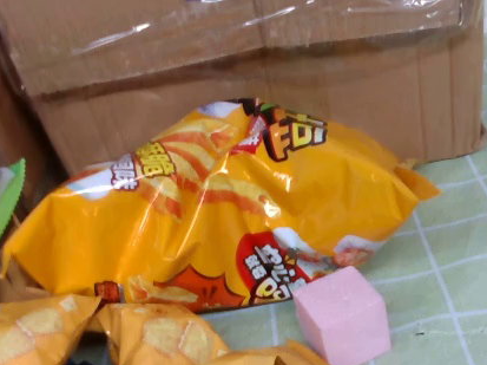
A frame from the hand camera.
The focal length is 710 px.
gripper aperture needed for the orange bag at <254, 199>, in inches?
~4.2 inches
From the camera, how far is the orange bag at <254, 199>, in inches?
~14.6 inches
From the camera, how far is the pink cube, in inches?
~13.4 inches
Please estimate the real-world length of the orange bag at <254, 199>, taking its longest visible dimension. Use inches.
~7.3 inches
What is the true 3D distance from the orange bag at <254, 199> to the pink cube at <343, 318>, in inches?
~3.2 inches
